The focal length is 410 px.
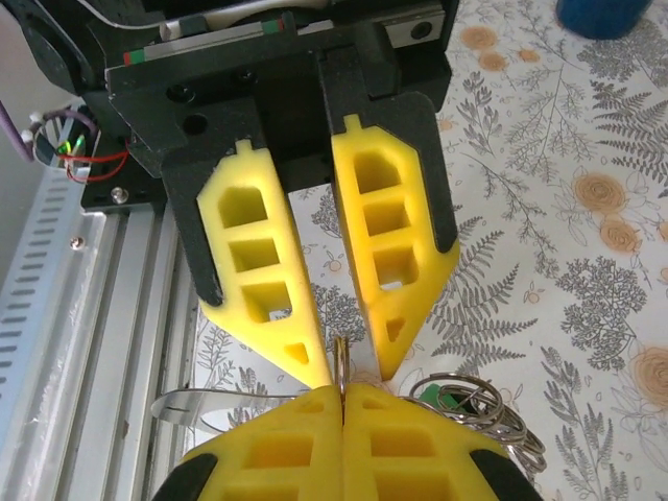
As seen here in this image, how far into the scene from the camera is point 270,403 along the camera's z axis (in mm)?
261

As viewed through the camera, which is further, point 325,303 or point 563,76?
point 563,76

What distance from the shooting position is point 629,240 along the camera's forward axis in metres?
0.31

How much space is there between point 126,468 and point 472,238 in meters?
0.28

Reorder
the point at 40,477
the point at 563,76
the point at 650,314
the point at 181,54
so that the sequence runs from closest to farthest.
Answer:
the point at 181,54, the point at 40,477, the point at 650,314, the point at 563,76

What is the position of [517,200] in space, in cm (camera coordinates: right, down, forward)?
(14.6, -4.0, 32.8)

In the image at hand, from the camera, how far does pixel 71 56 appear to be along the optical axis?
27.3 cm

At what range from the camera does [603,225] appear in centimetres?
31.4

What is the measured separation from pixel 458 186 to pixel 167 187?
0.924ft

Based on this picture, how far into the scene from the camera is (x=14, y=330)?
294 mm

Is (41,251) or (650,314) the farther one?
(41,251)

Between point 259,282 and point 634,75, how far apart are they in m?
0.46

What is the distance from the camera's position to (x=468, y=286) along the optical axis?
0.968 feet

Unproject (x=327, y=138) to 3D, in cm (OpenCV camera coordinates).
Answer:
(-0.3, -3.6, 13.2)

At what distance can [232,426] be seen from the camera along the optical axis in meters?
0.26

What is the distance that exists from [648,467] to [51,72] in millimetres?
463

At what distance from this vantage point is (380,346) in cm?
10.0

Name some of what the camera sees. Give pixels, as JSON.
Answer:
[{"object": "keyring", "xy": [341, 360]}, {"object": "green-headed key", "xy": [448, 399]}]
